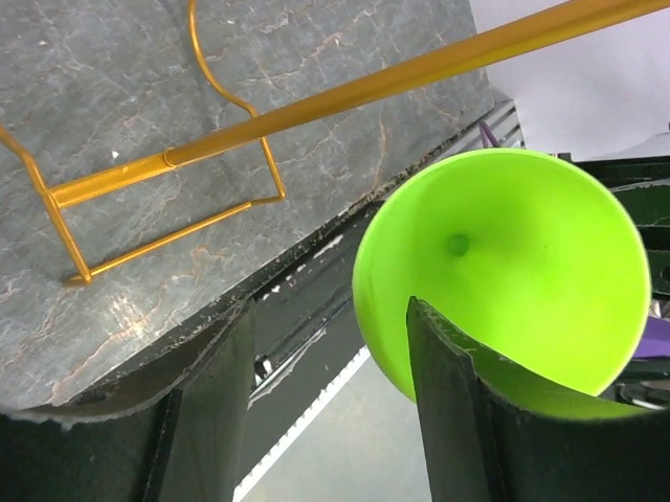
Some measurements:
### Need to know how much deeper the point at [35, 194] is than the point at [489, 287]. Report lengths in millimeters.
98 mm behind.

### What's the z-distance of the point at [214, 120] from the camera? Report lengths in millimeters.
Its depth is about 353 mm.

### Would the point at [1, 177] be farther from the viewpoint than the point at [334, 121]? (yes/no)
No

### Along the viewing direction, how far away is the point at [241, 157]? Report lengths in millimeters.
The depth is 370 mm.

### depth from camera for the point at [72, 319]
Report lengths in millimeters.
Close to 281 mm.

